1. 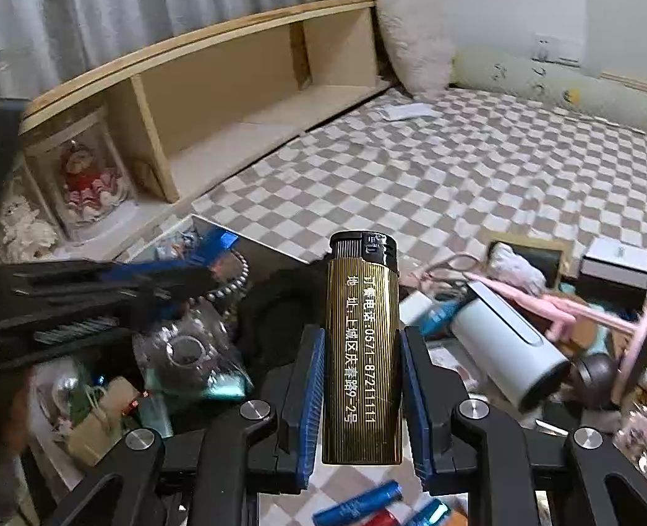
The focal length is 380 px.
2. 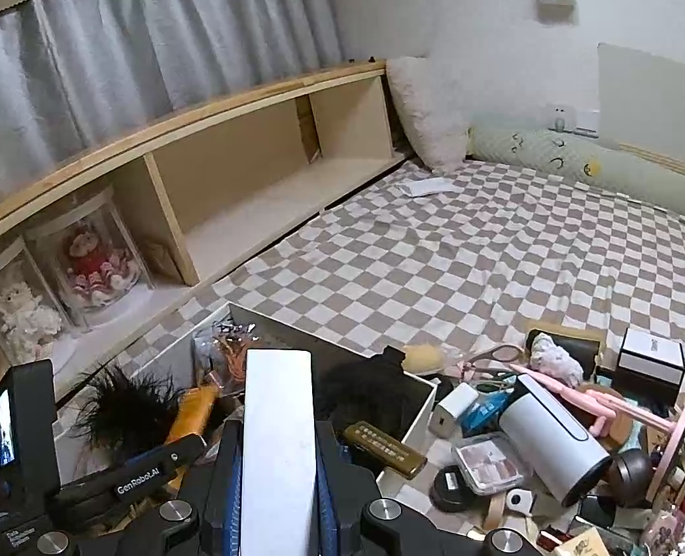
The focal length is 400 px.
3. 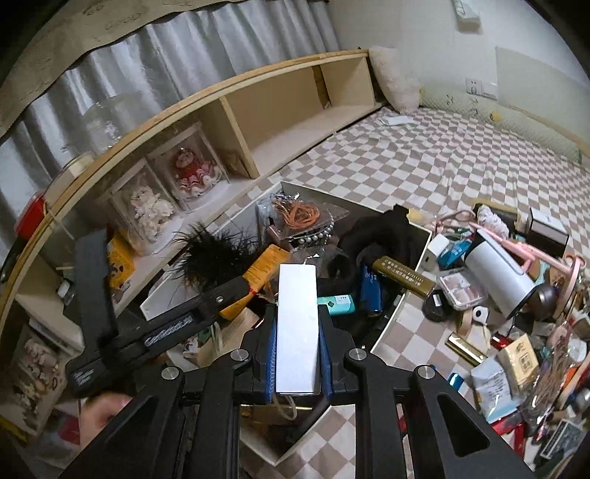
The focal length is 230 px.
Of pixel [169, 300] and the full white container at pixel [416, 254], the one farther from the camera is pixel [169, 300].
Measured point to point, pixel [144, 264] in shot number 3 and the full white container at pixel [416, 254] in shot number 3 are 0.59 m apart.
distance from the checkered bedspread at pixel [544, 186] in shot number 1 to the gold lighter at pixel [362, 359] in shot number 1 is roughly 0.66 m
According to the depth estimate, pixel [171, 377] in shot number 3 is 0.06 m from the camera.
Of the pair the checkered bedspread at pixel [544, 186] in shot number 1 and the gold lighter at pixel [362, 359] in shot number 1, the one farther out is the checkered bedspread.
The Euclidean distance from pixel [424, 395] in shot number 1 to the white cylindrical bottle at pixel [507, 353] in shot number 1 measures 0.27 m.
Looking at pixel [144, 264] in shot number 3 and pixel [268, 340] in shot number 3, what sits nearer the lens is pixel [268, 340] in shot number 3.
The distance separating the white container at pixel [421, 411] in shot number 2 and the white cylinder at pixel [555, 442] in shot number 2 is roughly 0.14 m.
